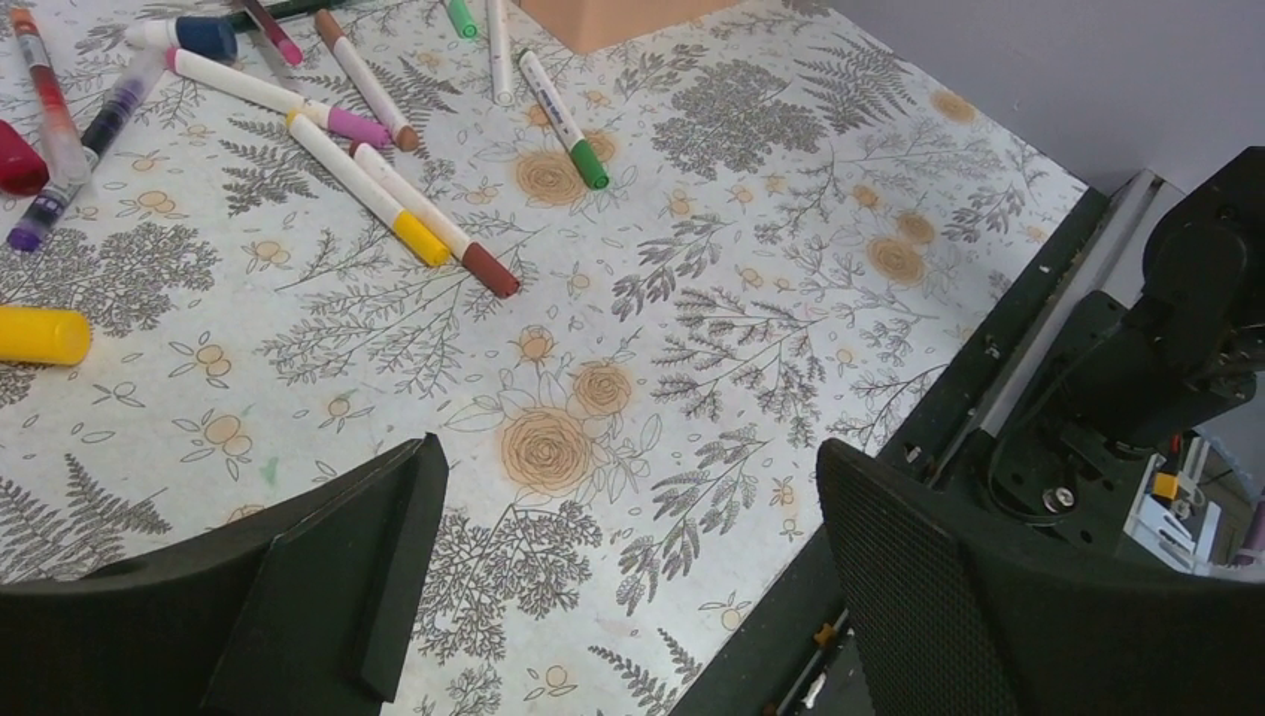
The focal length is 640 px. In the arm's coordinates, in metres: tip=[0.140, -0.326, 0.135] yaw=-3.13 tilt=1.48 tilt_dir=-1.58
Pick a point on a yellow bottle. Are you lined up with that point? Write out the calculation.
Yellow bottle: pixel (45, 334)
Where the gripper would land if lowered vertically: (549, 590)
Gap right in the image ≈ -0.200 m
Gap up in the image ≈ 0.076 m
Image right, in the arm's axes = (cos(yaw), sin(yaw)) = (cos(-3.13), sin(-3.13)) = (-1.000, -0.012)
Image up, in the arm's axes = (-sin(yaw), cos(yaw)) = (0.012, -1.000)
Move = gap right × image right + gap up × image up = -0.200 × (-1.000, -0.012) + 0.076 × (0.012, -1.000) = (0.201, -0.074) m
Target = tip + move = (0.140, -0.326) + (0.201, -0.074) = (0.341, -0.400) m
Distance to move = √(0.201² + (-0.074)²) = 0.214 m
Lined up (within 0.02 m)? 0.214 ≥ 0.02, so no
